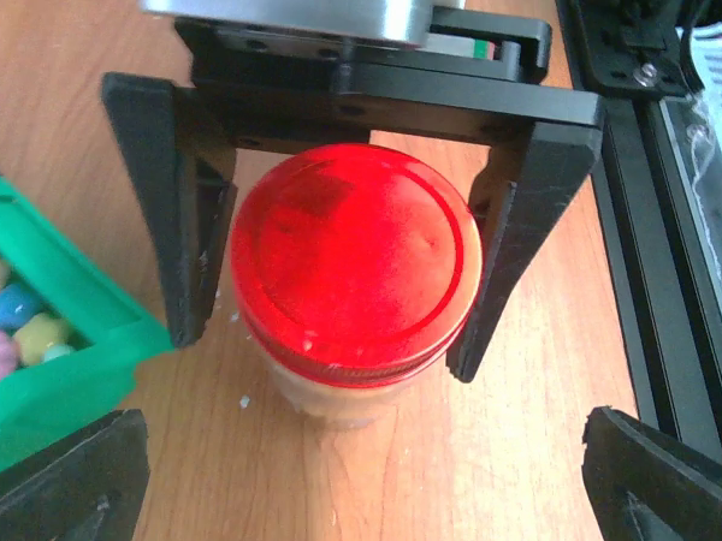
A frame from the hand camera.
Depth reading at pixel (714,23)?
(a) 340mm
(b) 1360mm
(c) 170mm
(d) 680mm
(a)
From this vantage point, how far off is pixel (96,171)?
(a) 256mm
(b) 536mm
(a)
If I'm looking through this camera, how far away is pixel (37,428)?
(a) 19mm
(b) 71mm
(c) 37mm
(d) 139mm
(d)
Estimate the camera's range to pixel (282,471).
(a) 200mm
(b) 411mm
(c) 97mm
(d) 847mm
(a)
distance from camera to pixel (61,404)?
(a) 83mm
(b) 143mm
(b)
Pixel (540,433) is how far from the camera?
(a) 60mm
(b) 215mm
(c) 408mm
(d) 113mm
(b)
